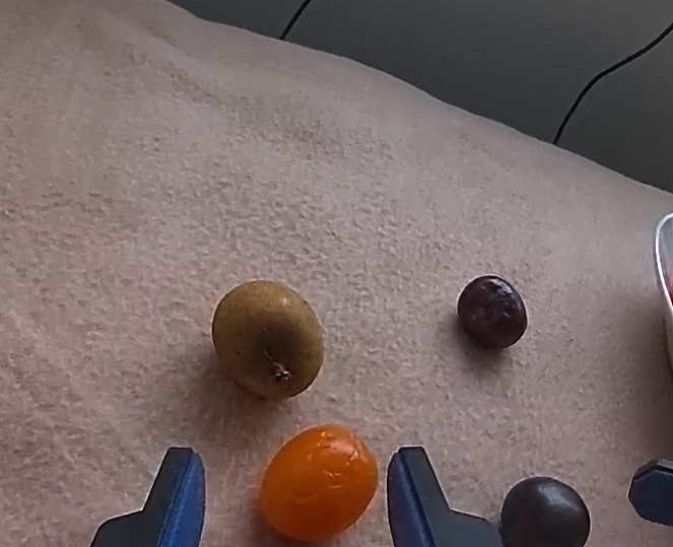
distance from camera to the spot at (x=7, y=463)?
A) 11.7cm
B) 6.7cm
A) 11.7cm
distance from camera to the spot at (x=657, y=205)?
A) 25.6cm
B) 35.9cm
B) 35.9cm
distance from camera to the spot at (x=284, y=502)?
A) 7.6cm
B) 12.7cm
B) 12.7cm
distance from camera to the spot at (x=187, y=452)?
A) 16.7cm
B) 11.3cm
B) 11.3cm
